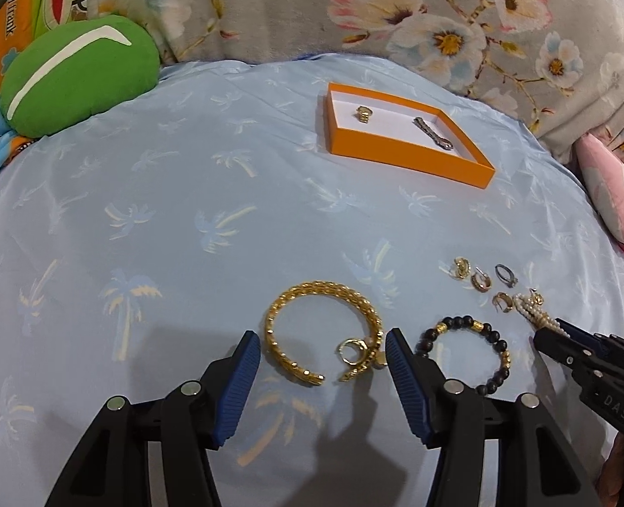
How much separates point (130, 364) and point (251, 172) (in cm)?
17.8

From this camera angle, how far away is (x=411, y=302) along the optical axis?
0.521 ft

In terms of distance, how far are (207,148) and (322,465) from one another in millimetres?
274

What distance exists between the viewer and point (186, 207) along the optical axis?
0.186m

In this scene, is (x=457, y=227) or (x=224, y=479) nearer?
(x=224, y=479)

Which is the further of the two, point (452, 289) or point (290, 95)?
point (290, 95)

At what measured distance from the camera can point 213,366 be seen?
0.088 m

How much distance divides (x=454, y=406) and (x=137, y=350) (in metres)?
0.140

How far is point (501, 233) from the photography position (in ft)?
0.763

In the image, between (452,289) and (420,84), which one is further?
(420,84)

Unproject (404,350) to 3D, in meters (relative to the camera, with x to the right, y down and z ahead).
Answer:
(0.035, 0.037, 0.096)

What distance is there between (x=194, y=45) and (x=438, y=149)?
52.1cm

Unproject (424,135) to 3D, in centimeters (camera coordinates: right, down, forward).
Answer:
(17.1, -18.3, 36.7)

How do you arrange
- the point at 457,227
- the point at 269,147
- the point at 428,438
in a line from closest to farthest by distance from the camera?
1. the point at 428,438
2. the point at 457,227
3. the point at 269,147

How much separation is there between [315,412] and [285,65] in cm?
55.6

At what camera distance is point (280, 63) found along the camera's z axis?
45.0 centimetres

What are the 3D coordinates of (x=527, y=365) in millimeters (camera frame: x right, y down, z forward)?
(149, 77, 134)

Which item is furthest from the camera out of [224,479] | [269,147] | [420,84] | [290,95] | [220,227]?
[420,84]

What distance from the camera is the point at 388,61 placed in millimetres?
455

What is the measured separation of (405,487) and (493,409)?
0.065 metres

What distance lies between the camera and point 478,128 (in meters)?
0.423

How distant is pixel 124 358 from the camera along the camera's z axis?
4.22 inches

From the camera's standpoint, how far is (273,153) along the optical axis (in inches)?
9.94
